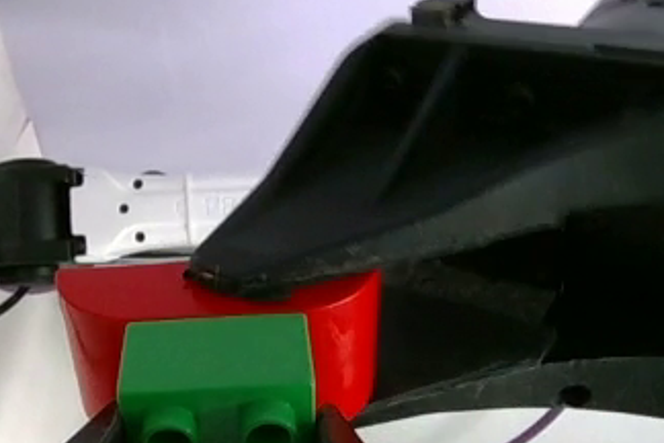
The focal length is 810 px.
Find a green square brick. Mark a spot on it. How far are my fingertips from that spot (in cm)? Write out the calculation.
Where the fingertips would meet: pixel (223, 414), depth: about 14.9 cm
Green square brick: pixel (216, 415), depth: about 12.9 cm
Ahead = object depth - fingertip depth = 12.9 - 14.9 = -2.0 cm
Right of the fingertips: about 0.0 cm
Down from the fingertips: about -0.2 cm
Total distance = sqrt(ahead^2 + right^2 + down^2) = sqrt((-2.0)^2 + 0.0^2 + (-0.2)^2) = 2.0 cm
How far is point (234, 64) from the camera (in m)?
0.81
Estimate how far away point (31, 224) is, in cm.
54.2
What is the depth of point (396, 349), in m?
0.18
